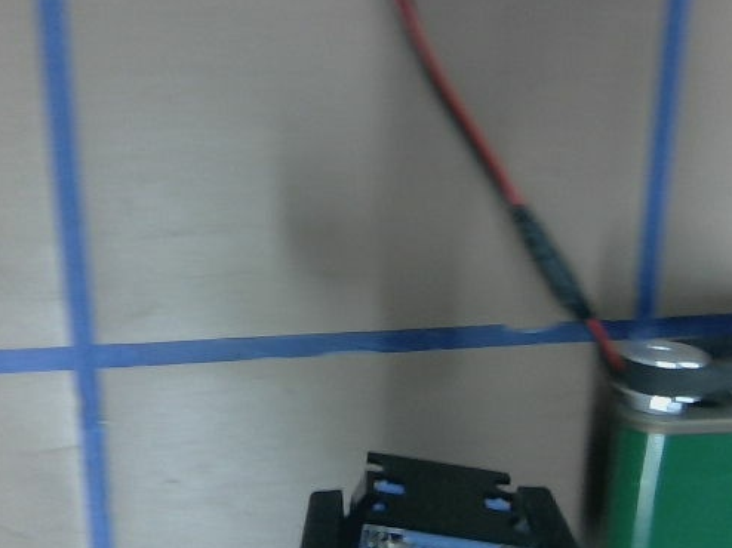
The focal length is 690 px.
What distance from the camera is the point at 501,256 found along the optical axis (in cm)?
29.3

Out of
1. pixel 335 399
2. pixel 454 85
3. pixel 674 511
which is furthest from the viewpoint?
pixel 335 399

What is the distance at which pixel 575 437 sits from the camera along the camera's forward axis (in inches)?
12.37

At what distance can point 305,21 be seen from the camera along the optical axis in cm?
26.3

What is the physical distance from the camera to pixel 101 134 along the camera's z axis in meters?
0.264

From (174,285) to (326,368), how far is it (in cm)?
7.2

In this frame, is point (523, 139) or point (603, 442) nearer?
point (523, 139)

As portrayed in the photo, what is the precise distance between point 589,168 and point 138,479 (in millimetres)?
233

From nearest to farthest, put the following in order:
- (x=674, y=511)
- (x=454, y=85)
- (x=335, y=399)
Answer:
(x=674, y=511)
(x=454, y=85)
(x=335, y=399)

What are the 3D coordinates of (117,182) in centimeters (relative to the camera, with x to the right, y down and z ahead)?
(-9.6, -3.5, 26.8)

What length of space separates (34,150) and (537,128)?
0.197 metres

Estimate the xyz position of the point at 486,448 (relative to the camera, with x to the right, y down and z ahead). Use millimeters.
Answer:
(55, 79, 311)

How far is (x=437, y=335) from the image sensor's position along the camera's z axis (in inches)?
11.68

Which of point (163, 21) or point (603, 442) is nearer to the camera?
point (163, 21)

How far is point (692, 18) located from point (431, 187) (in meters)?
0.126

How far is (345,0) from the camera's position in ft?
0.864

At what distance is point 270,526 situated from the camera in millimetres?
307

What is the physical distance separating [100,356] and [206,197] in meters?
0.079

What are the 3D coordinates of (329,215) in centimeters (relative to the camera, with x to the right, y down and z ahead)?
(-1.5, -2.4, 28.1)

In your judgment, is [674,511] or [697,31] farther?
[697,31]

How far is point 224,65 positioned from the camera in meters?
0.264

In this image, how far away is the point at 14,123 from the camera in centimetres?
26.0

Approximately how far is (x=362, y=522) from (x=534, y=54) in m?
0.207
